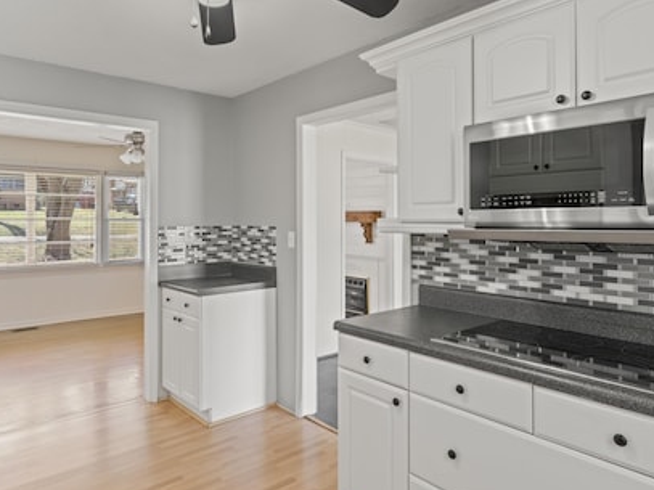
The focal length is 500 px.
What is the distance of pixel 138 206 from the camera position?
7.00 m

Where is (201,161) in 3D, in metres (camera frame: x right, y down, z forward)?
(-0.99, -0.67, 3.90)

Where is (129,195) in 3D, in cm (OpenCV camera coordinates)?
(-276, -71, 692)

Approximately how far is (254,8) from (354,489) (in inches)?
88.1

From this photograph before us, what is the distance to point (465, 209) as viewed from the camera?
202cm

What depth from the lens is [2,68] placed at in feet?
9.75

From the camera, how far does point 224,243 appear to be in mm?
4079

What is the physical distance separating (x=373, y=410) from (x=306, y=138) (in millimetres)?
1942

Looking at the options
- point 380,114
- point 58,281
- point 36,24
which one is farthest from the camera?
point 58,281

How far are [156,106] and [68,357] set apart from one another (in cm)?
272

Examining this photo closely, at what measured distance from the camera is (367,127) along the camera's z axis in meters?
4.33

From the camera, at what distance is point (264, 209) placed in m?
3.77

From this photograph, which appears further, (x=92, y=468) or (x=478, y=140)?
(x=92, y=468)

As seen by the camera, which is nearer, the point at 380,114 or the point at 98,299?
the point at 380,114

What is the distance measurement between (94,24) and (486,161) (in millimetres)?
2102

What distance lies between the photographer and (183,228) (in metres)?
3.84

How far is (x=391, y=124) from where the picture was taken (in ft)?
14.7

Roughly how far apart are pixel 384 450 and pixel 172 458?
4.67ft

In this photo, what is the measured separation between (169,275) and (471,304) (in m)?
2.32

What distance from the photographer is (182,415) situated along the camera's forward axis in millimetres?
3499

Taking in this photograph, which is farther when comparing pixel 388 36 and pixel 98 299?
pixel 98 299

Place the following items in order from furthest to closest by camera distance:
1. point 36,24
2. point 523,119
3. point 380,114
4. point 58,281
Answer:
point 58,281 > point 380,114 > point 36,24 > point 523,119

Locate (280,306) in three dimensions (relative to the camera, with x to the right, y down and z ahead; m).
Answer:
(-0.34, 0.43, 3.66)
